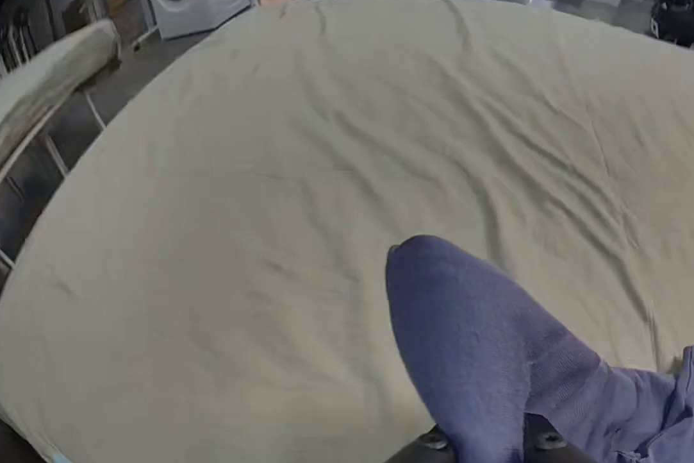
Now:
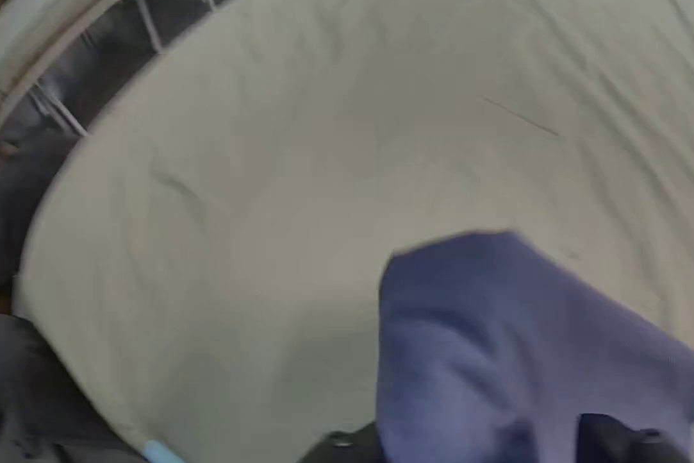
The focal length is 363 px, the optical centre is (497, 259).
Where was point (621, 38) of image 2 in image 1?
[388, 71]
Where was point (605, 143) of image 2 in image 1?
[344, 168]
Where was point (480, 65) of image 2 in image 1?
[252, 141]
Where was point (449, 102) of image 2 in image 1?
[224, 179]
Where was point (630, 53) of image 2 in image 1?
[392, 82]
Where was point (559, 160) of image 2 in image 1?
[299, 196]
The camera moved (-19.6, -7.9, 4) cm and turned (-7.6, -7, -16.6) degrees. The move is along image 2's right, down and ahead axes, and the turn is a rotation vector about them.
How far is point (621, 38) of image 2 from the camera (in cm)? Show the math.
Same point in image 1: (388, 71)
Lens distortion: too large to triangulate
Estimated depth ≈ 45.6 cm
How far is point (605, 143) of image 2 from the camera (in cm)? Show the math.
Same point in image 1: (344, 168)
Lens distortion: too large to triangulate
Estimated depth ≈ 34.8 cm
